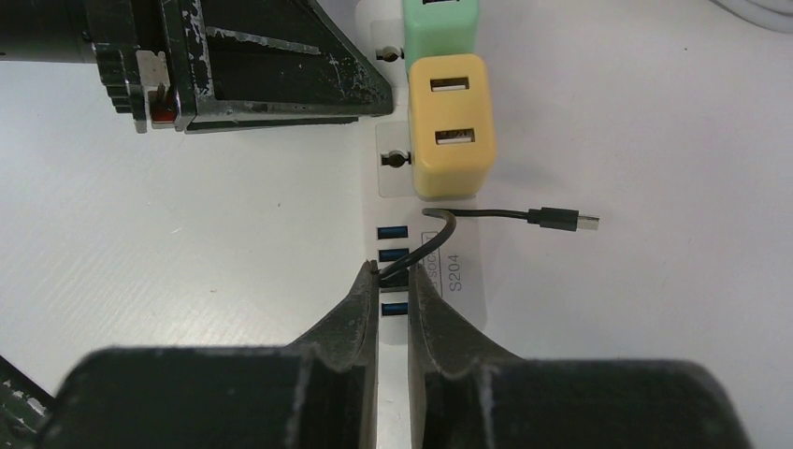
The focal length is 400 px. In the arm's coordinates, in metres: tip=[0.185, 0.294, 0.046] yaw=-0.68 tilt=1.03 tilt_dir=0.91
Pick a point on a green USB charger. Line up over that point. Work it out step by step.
Green USB charger: pixel (441, 21)
Going straight down, the gripper lands at: (399, 272)
Gap right in the picture ≈ 0.016 m
Gap up in the picture ≈ 0.079 m
Picture right, in the arm's axes = (cos(yaw), sin(yaw)) = (cos(-0.68), sin(-0.68)) = (0.778, -0.629)
Picture up, in the arm's axes = (-sin(yaw), cos(yaw)) = (0.629, 0.778)
Move = gap right · picture right + gap up · picture up = 0.016 · (0.778, -0.629) + 0.079 · (0.629, 0.778) = (0.062, 0.051) m
Goal = tip + move = (0.185, 0.294) + (0.062, 0.051) = (0.247, 0.345) m
Distance to move = √(0.062² + 0.051²) = 0.080 m
Lined up already (within 0.02 m)? 0.080 ≥ 0.02, so no
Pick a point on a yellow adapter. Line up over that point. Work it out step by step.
Yellow adapter: pixel (453, 135)
Going straight down, the gripper lands at: (399, 272)
Gap right in the picture ≈ 0.019 m
Gap up in the picture ≈ 0.041 m
Picture right, in the arm's axes = (cos(yaw), sin(yaw)) = (cos(-0.68), sin(-0.68)) = (0.778, -0.629)
Picture up, in the arm's axes = (-sin(yaw), cos(yaw)) = (0.629, 0.778)
Move = gap right · picture right + gap up · picture up = 0.019 · (0.778, -0.629) + 0.041 · (0.629, 0.778) = (0.041, 0.020) m
Goal = tip + move = (0.185, 0.294) + (0.041, 0.020) = (0.226, 0.314) m
Distance to move = √(0.041² + 0.020²) = 0.046 m
Lined up already (within 0.02 m)? 0.046 ≥ 0.02, so no
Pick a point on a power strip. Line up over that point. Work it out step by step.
Power strip: pixel (392, 203)
Going straight down, the gripper lands at: (399, 272)
Gap right in the picture ≈ -0.002 m
Gap up in the picture ≈ 0.028 m
Picture right, in the arm's axes = (cos(yaw), sin(yaw)) = (cos(-0.68), sin(-0.68)) = (0.778, -0.629)
Picture up, in the arm's axes = (-sin(yaw), cos(yaw)) = (0.629, 0.778)
Move = gap right · picture right + gap up · picture up = -0.002 · (0.778, -0.629) + 0.028 · (0.629, 0.778) = (0.016, 0.023) m
Goal = tip + move = (0.185, 0.294) + (0.016, 0.023) = (0.201, 0.317) m
Distance to move = √(0.016² + 0.023²) = 0.028 m
Lined up already (within 0.02 m)? 0.028 ≥ 0.02, so no
